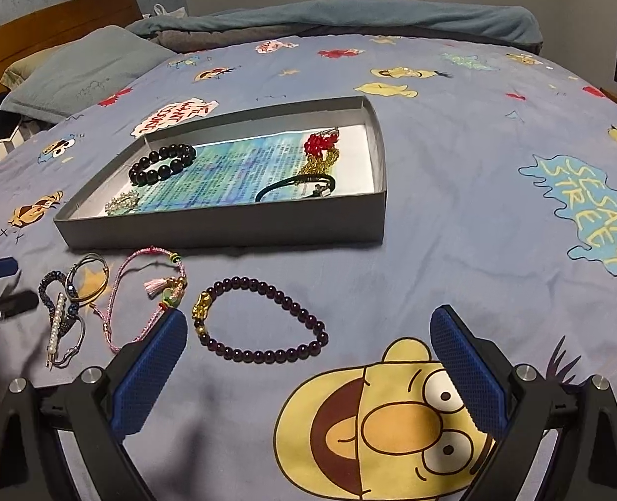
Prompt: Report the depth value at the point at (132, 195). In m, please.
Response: 0.281 metres

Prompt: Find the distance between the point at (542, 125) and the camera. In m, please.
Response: 0.290 metres

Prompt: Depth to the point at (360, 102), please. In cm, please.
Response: 29.7 centimetres

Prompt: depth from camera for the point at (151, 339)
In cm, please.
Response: 8.6 centimetres

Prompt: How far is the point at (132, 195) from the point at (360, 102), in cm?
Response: 26.6 centimetres

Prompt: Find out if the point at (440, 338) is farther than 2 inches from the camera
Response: Yes

